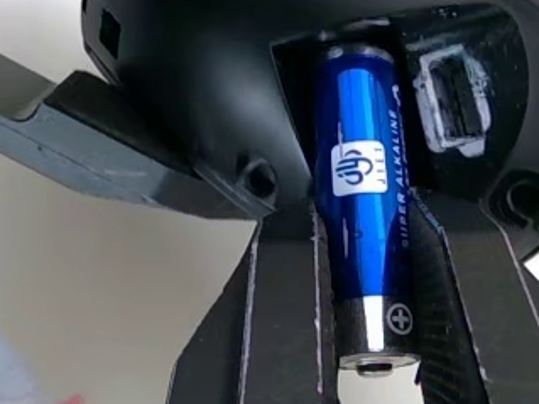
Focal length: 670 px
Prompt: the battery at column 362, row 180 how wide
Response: 13 mm

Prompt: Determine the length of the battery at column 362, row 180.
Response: 49 mm

